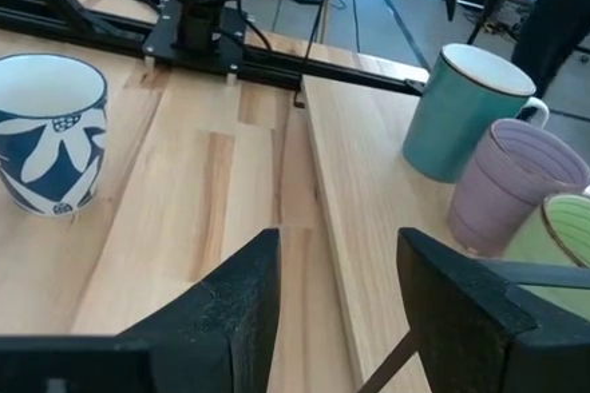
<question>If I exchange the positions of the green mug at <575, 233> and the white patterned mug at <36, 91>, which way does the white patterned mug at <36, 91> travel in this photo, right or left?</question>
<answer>right</answer>
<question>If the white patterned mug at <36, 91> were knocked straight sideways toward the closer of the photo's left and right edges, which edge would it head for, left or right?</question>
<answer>left</answer>
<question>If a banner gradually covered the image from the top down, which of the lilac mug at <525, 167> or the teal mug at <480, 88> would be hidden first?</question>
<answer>the teal mug</answer>
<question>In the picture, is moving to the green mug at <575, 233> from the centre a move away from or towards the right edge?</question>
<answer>towards</answer>
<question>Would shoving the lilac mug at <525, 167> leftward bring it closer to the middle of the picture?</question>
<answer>yes</answer>
